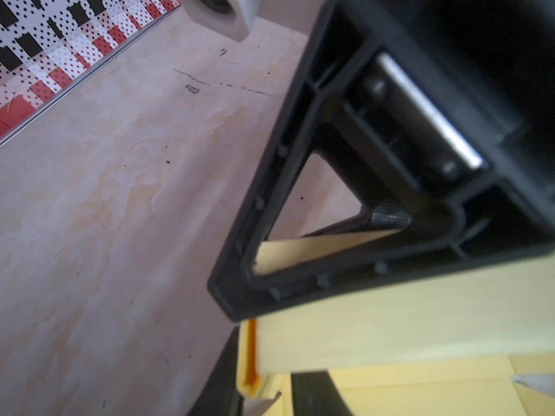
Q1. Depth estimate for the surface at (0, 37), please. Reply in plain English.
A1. From the viewpoint of this photo, the surface at (0, 37) is 27 cm away.

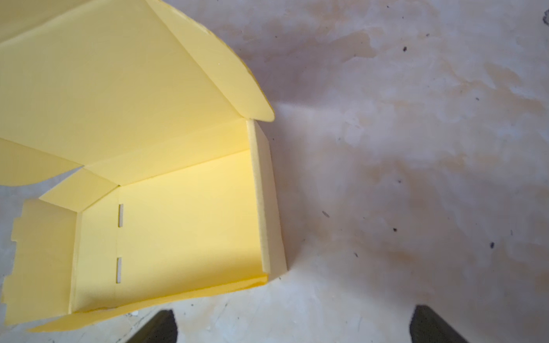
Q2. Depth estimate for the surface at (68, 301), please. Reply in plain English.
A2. From the viewpoint of this photo, the surface at (68, 301) is 24 cm away.

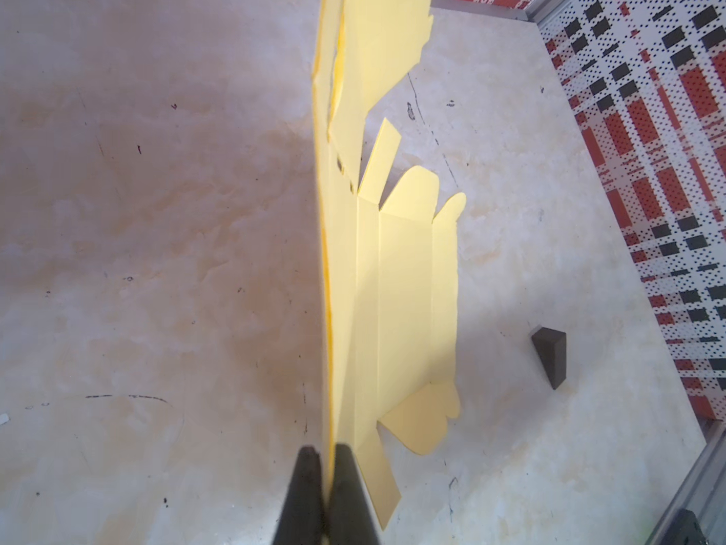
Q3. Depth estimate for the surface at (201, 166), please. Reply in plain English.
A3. From the viewpoint of this photo, the surface at (201, 166) is 27 cm away.

